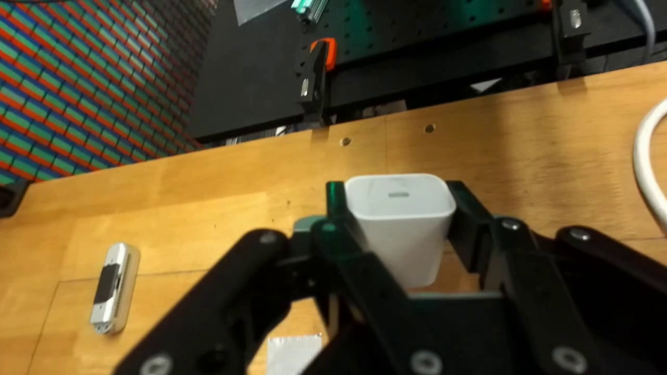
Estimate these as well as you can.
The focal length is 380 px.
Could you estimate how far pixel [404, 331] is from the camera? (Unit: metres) 0.075m.
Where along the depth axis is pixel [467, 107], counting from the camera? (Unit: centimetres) 34.6cm.
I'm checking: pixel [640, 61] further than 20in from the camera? Nope.
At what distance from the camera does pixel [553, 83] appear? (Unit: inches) 12.8in.
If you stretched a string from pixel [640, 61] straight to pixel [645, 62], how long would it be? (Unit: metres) 0.004m.
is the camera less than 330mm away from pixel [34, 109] Nope.
